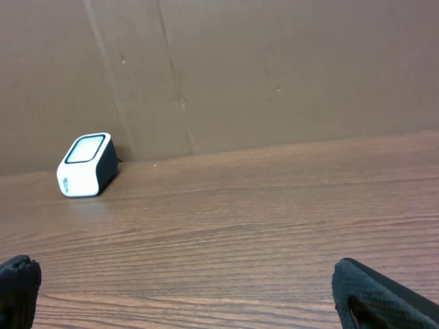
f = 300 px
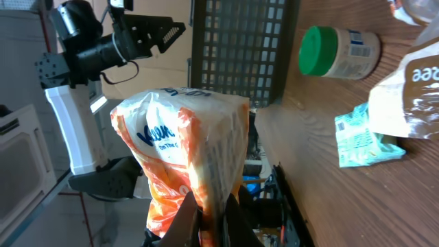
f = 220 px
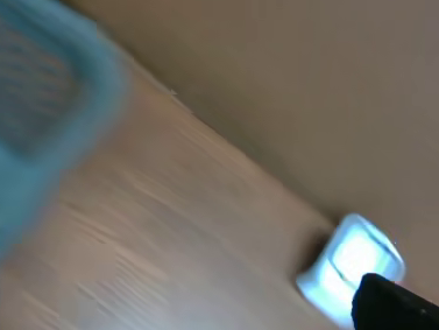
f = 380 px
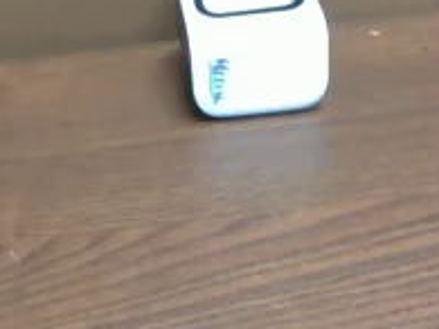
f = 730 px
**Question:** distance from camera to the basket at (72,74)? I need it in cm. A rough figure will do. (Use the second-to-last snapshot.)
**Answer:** Approximately 29cm.

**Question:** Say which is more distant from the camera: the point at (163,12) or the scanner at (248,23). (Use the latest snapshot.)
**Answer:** The point at (163,12) lies farther out.

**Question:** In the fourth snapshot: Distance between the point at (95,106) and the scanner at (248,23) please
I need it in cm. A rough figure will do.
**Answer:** They're about 13cm apart.

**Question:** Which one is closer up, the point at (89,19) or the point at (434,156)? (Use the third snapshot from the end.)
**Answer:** The nearer one is the point at (434,156).

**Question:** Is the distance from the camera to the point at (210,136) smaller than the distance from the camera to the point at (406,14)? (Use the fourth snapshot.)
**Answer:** yes

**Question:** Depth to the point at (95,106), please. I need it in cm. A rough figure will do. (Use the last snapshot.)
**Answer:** Maybe 52cm.

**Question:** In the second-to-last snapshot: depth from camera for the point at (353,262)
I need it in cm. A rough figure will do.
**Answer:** About 57cm.

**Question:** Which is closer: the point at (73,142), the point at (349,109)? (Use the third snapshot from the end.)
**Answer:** That's the point at (349,109).

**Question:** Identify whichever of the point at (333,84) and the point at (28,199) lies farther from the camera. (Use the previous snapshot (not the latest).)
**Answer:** It's the point at (333,84).

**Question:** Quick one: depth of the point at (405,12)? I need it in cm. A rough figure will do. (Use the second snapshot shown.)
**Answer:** The point at (405,12) sits about 21cm away.

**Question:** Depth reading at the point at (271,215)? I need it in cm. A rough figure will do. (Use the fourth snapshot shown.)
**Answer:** That's 41cm.

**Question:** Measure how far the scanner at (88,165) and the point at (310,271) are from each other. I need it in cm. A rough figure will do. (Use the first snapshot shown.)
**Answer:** About 42cm.

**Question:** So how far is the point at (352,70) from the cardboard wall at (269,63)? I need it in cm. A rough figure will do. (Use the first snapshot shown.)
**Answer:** Estimated: 15cm.

